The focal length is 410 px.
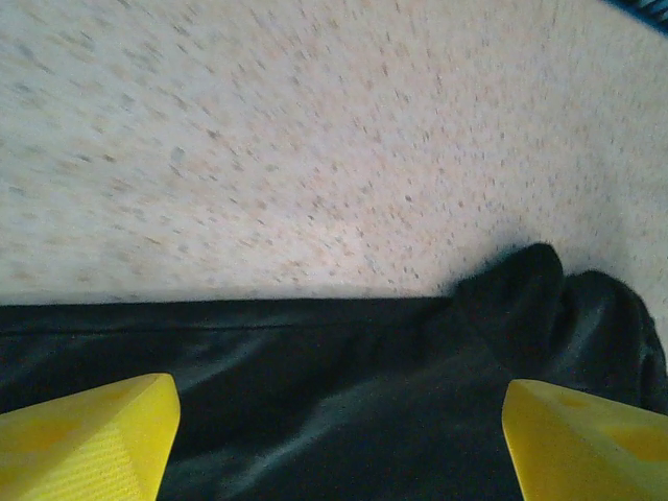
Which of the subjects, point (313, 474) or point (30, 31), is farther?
point (313, 474)

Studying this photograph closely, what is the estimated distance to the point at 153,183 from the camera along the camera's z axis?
17.0cm

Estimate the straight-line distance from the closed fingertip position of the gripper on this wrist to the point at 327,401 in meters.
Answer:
0.11

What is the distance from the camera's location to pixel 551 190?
0.948 ft

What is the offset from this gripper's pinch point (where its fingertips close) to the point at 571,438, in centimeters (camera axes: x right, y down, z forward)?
(3.8, -0.3, -2.6)

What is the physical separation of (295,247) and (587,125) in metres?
0.26

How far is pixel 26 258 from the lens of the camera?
0.15 meters

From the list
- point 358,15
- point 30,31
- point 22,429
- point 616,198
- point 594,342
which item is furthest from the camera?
point 616,198

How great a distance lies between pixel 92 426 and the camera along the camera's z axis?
0.07 metres

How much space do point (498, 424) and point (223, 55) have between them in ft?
0.85

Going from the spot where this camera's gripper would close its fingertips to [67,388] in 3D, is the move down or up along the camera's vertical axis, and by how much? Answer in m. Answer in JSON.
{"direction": "down", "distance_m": 0.019}

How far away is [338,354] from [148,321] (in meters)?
0.09

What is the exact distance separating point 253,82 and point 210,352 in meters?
0.12

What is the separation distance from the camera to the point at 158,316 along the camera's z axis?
0.552ft

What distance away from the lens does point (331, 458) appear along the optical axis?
196 mm

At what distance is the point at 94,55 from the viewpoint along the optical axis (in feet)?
0.53

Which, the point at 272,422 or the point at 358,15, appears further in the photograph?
the point at 358,15

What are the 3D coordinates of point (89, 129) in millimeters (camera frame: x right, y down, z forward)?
(-97, -48, 160)

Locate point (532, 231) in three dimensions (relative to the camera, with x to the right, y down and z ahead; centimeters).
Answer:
(13.7, -1.3, 27.8)

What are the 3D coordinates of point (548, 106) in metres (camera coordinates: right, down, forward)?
(0.155, -0.103, 0.291)

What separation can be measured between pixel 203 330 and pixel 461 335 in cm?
14.6

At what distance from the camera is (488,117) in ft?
0.86

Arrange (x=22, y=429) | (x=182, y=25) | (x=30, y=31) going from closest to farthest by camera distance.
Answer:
(x=22, y=429), (x=30, y=31), (x=182, y=25)

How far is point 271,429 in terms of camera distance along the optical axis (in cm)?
18.7

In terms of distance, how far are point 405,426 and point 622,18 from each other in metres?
0.38

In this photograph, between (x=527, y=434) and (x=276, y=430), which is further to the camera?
(x=276, y=430)

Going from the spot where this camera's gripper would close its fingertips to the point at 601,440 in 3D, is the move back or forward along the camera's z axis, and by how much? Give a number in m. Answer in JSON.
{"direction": "back", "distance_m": 0.030}
